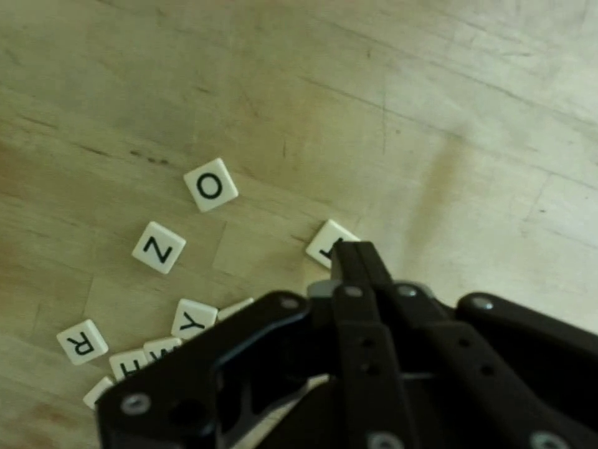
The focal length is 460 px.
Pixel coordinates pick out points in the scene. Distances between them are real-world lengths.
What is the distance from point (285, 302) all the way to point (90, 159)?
130mm

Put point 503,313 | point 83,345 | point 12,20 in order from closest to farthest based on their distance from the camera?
point 503,313, point 12,20, point 83,345

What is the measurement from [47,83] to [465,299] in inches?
7.26

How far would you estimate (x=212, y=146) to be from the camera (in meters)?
0.20

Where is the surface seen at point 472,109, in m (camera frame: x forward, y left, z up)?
(0.199, -0.073, 0.049)

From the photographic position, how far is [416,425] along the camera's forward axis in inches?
3.19

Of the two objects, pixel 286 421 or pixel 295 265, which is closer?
pixel 286 421

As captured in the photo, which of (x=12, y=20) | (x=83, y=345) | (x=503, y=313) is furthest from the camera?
(x=83, y=345)

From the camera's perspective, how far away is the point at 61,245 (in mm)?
208

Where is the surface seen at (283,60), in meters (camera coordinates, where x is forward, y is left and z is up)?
(0.191, 0.007, 0.069)

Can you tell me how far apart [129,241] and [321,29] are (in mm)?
126

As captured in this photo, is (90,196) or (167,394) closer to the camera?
(167,394)

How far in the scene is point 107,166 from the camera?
19.9 cm

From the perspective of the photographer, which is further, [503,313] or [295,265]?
[295,265]

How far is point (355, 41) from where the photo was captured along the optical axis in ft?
0.62

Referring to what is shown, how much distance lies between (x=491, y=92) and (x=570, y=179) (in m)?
0.05

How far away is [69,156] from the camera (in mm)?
198

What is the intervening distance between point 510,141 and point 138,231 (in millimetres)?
169

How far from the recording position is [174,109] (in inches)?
7.67

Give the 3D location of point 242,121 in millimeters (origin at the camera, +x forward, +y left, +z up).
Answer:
(197, 25, 45)

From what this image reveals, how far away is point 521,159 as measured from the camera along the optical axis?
204 millimetres

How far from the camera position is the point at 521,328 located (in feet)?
0.37

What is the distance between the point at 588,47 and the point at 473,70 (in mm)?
46
